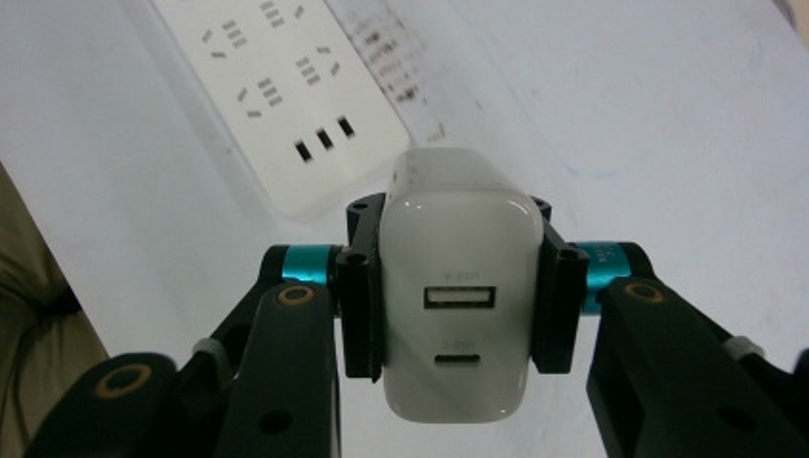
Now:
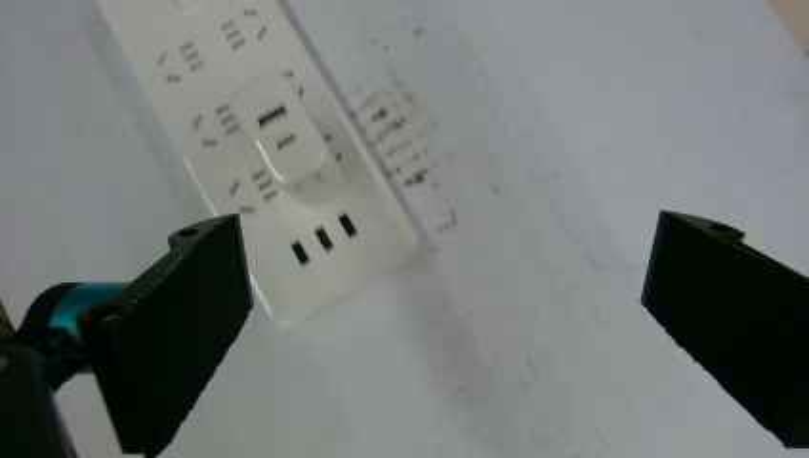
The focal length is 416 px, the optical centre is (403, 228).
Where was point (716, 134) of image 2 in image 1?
[680, 56]
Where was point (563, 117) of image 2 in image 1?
[541, 40]
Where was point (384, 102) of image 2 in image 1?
[377, 26]
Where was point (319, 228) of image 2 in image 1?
[320, 130]
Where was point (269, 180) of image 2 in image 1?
[274, 88]
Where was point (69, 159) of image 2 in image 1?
[86, 78]
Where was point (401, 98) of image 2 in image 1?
[392, 23]
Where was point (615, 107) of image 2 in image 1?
[588, 32]
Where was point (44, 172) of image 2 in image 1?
[64, 91]
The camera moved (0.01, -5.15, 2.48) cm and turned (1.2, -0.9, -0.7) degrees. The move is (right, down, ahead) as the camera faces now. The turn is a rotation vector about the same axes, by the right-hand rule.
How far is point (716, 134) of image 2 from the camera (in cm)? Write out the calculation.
In image 1: (680, 56)
Lens distortion: small
With the camera's turn undone = (680, 56) rotated by (-1.2, 0.9, 0.7) degrees = (689, 68)
Shift in y = 68 - 134 = -66 px
Pixels from centre = 68 - 228 = -160 px
Depth = (focal length * move down - pixels from centre * move ahead) / shift = (416 * (-5.15) - (-160) * 2.48) / (-66) = (-2142.4 - (-396.8)) / (-66) = -1745.6 / (-66) = 26.4 cm
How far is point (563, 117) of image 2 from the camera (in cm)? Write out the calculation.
In image 1: (541, 40)
Lens distortion: small
With the camera's turn undone = (541, 40) rotated by (-1.2, 0.9, 0.7) degrees = (549, 51)
Shift in y = 51 - 117 = -66 px
Pixels from centre = 51 - 228 = -177 px
Depth = (focal length * move down - pixels from centre * move ahead) / shift = (416 * (-5.15) - (-177) * 2.48) / (-66) = (-2142.4 - (-438.96)) / (-66) = -1703.44 / (-66) = 25.8 cm
